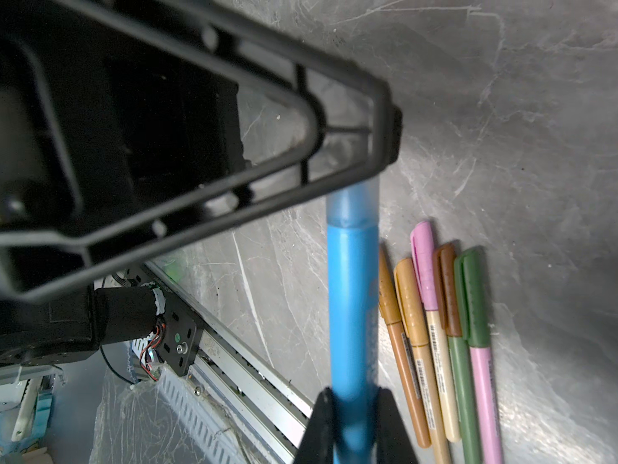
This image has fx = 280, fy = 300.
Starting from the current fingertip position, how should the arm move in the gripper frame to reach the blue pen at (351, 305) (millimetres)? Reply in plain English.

In gripper coordinates, the offset from the fingertips to the blue pen is 1 mm to the right, 39 mm up and 0 mm back.

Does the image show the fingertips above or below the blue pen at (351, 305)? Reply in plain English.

The fingertips appear below the blue pen at (351, 305) in the image.

